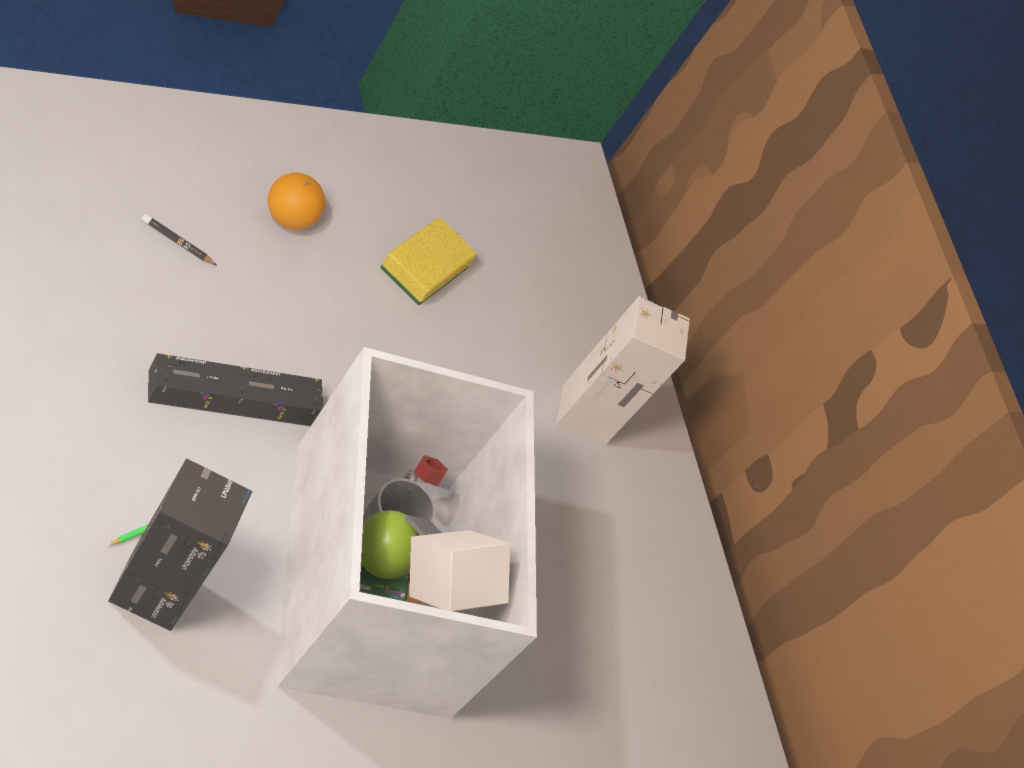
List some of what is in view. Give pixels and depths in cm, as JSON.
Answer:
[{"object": "box", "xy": [623, 370], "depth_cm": 206.7}]

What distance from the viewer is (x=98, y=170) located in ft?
6.794

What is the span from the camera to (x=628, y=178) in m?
2.509

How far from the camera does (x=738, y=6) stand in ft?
7.484

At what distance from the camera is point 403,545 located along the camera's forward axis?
1.799m

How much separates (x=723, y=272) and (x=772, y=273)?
0.358 feet

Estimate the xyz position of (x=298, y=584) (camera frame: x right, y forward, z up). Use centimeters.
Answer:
(-22.9, 182.9, -21.5)

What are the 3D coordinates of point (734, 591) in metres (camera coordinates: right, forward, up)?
(0.281, 2.151, -0.262)

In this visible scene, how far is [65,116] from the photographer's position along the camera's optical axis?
2093 millimetres

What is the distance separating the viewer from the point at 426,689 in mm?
1817

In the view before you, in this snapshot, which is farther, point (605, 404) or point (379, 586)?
point (605, 404)

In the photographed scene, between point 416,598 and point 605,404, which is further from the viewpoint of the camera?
point 605,404

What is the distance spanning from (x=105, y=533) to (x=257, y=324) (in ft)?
1.154

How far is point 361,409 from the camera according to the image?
1.772 m

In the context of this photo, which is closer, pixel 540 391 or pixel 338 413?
pixel 338 413

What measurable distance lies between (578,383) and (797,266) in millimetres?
312

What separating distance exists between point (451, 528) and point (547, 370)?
309 mm

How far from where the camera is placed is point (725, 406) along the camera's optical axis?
2269mm
